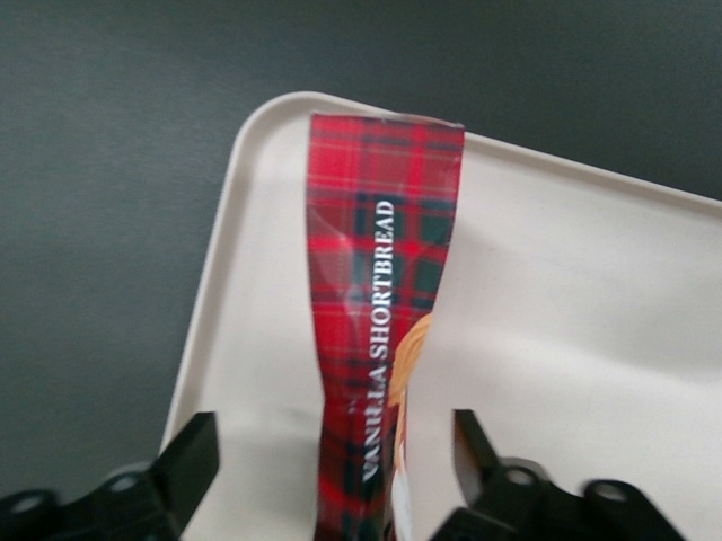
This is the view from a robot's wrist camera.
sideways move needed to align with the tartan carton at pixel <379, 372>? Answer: The horizontal offset in the image from the tool tip to the tartan carton at pixel <379, 372> is 1.6cm right.
